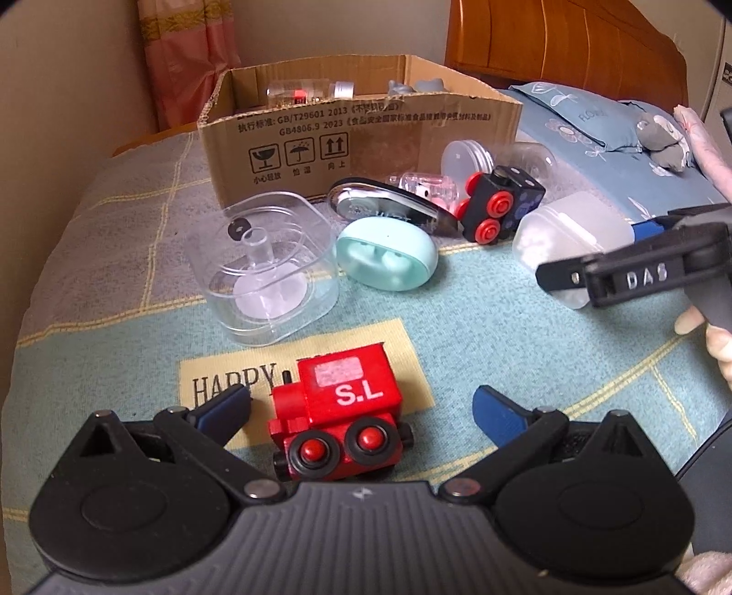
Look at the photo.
How much distance separates the camera from the red train at pixel x=338, y=412, in millimeters? No need to be exact.
118 millimetres
What's the camera's distance to the spot at pixel x=487, y=335, in millimeters? No need to be exact.
175 millimetres
Does the gap between the lens and the mint case at pixel x=387, y=258 exceed 300 millimetres? Answer yes or no.
No
Find the depth of the blanket at pixel x=481, y=320. Measure in millimeters. No need to be exact.
181 millimetres
How far is the blanket at pixel x=481, y=320 from the red train at pixel x=338, y=412, in millimeters? No need to be exact.
102 millimetres
Find the real distance, not the image one, between the mint case at pixel x=387, y=258 and the spot at pixel x=211, y=39. Measure in millimeters. No need to be exact.
774 millimetres
which is deeper the spot at pixel x=268, y=292 or the spot at pixel x=185, y=136
The spot at pixel x=185, y=136
Give me the range from the camera to the spot at pixel x=108, y=239. Measure in millimeters. No need to be exact.
220 millimetres
